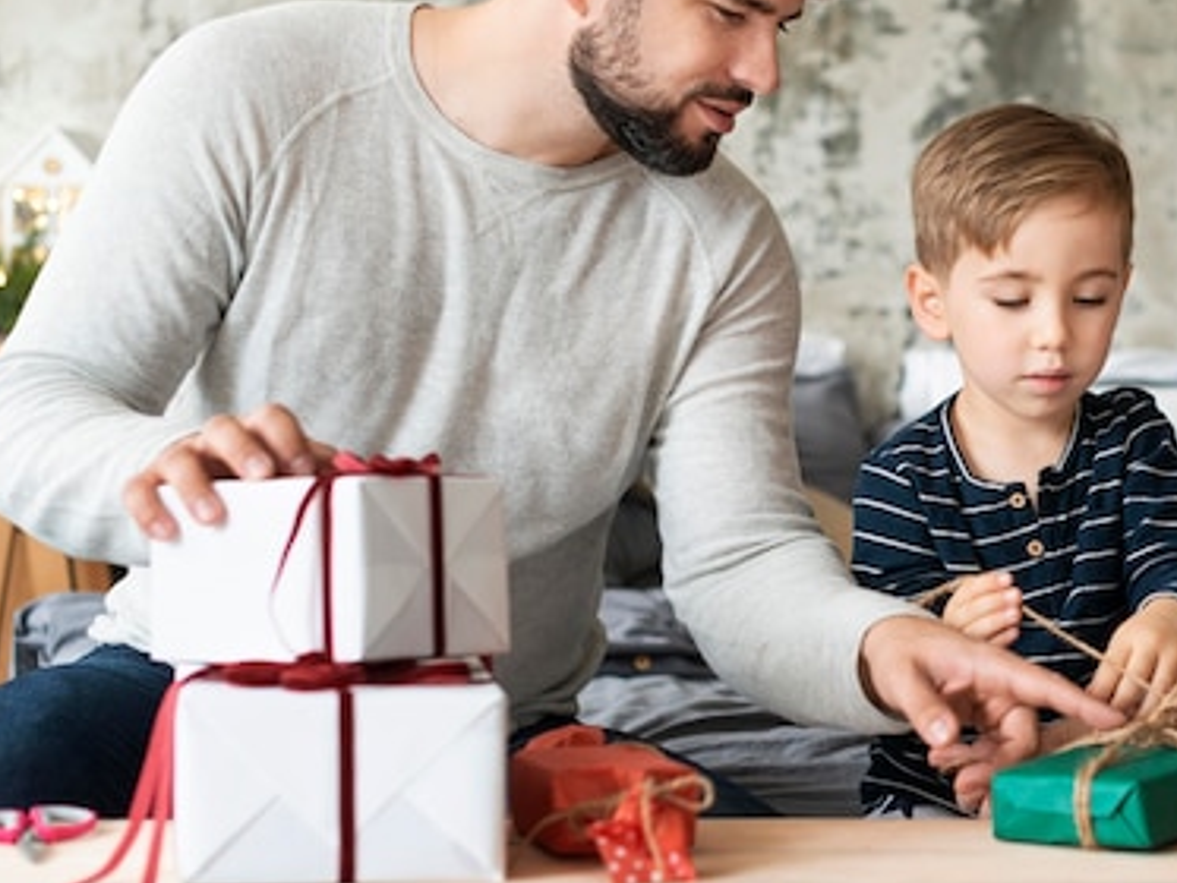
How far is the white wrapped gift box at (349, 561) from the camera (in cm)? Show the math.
Edges: (146, 583), (508, 565)
Actual size ≈ 19.4 cm
Apparent size = √((508 - 146)² + (583 - 565)²) = 362 px
Focal length ≈ 2570 px
Depth = focal length × actual size / apparent size = 2570 × 19.4 / 362 = 137.7 cm
